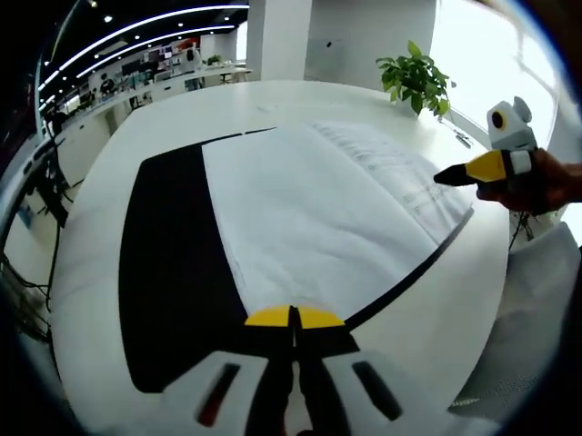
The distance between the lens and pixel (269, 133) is 0.295 metres.
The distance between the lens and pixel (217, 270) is 0.135 metres.
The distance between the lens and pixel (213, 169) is 0.222 metres.
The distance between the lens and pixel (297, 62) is 2.158 metres.
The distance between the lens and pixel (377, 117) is 0.489 metres.
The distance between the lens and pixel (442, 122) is 0.914 metres.
